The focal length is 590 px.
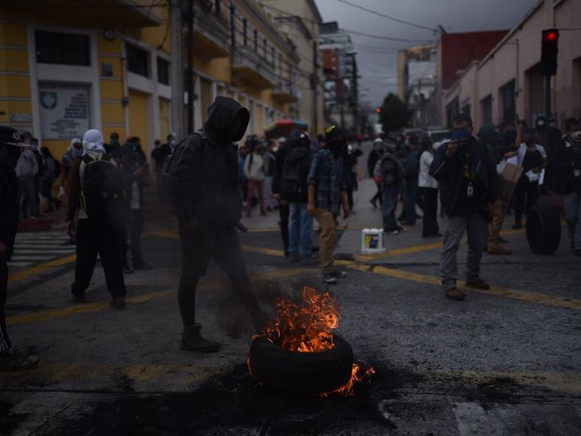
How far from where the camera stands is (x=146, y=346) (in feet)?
16.0

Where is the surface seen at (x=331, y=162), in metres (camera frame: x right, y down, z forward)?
(0.52, -0.70, 7.40)

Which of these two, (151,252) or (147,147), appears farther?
(147,147)

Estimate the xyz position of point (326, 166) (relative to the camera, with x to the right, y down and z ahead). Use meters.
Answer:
(0.44, -0.63, 7.32)

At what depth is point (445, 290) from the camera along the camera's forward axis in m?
6.32

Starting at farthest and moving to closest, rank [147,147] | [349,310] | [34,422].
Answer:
[147,147] > [349,310] > [34,422]

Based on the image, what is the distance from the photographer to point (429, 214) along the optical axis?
10390mm

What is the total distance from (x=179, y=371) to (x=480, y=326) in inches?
103

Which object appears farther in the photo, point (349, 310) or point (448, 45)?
point (448, 45)

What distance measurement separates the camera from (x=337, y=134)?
7.57m

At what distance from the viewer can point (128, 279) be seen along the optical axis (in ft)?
25.4

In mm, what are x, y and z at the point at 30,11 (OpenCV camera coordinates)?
(-6662, -5290, 15131)

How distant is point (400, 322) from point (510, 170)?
2940 mm

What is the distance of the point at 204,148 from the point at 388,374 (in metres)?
2.14

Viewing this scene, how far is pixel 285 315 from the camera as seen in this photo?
4.21 metres

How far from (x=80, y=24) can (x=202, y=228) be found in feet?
44.9

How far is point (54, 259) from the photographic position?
960 centimetres

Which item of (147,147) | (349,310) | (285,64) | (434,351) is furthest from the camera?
(285,64)

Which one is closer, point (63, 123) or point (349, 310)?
point (349, 310)

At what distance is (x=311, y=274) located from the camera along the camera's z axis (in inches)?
301

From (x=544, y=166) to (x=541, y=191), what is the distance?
750 mm

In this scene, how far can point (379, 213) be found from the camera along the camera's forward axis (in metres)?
14.8

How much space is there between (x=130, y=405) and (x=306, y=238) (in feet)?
15.8
